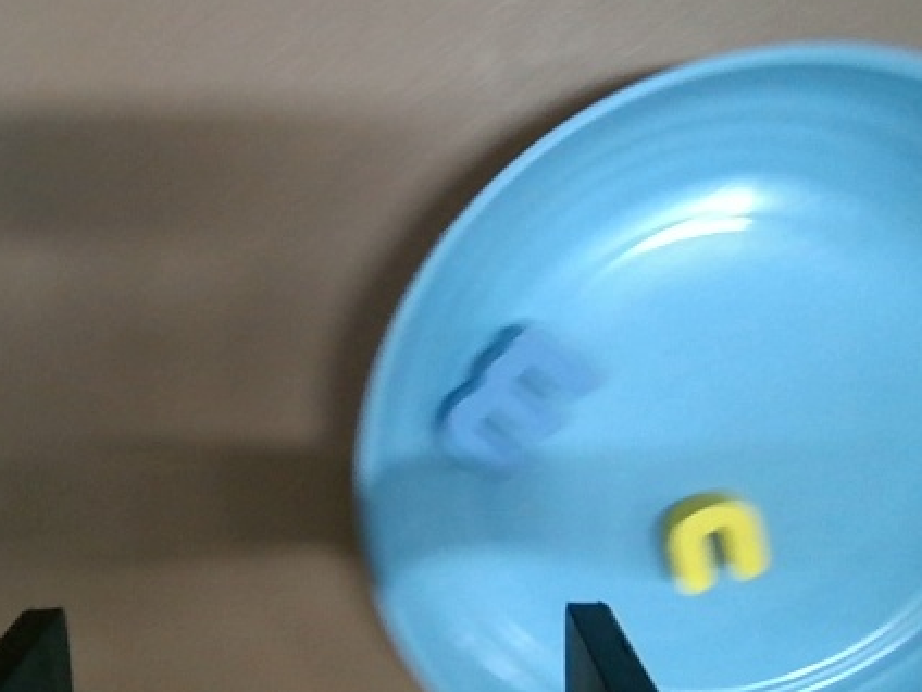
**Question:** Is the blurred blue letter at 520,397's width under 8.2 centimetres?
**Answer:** Yes.

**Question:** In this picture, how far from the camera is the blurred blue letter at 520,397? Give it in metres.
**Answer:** Around 0.211 metres.

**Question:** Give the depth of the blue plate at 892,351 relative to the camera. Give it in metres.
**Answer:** Around 0.216 metres.

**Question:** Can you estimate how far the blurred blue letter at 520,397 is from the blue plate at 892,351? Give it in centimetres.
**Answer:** Around 9.8 centimetres.

